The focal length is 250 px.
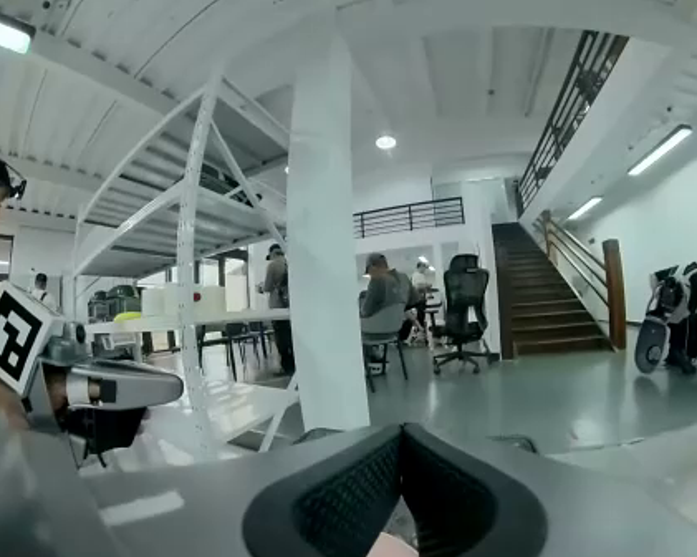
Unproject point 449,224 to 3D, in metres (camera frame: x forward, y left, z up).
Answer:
(6.774, -2.848, 1.608)

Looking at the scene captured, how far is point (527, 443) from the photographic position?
0.406 m

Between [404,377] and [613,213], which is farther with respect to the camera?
[613,213]

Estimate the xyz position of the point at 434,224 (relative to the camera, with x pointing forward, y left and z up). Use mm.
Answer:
(7034, -2480, 1631)

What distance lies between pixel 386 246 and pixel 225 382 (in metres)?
6.408

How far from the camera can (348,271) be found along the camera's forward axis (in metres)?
1.184

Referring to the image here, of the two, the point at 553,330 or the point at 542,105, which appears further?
the point at 542,105

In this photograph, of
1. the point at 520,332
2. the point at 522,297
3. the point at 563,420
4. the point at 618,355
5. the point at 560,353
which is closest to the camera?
the point at 563,420

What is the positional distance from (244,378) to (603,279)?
4.572 meters

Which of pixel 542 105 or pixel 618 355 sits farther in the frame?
pixel 542 105

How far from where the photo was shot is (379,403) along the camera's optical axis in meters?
1.746

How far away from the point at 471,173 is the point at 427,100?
2.563 meters

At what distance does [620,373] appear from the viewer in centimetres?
119.3

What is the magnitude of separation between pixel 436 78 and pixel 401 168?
3040mm

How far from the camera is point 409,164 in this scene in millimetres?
7433

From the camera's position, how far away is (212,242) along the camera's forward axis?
1.470m

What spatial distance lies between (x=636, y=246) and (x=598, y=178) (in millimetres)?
1291

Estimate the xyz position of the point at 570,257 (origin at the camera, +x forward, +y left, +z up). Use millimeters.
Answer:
(3104, -3573, 433)

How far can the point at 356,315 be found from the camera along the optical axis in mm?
1196

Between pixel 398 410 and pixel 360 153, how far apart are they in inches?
299.57

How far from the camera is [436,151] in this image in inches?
264.37

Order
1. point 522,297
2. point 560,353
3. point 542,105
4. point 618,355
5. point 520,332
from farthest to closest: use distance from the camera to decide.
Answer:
point 542,105
point 522,297
point 520,332
point 560,353
point 618,355

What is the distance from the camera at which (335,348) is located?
3.401 ft
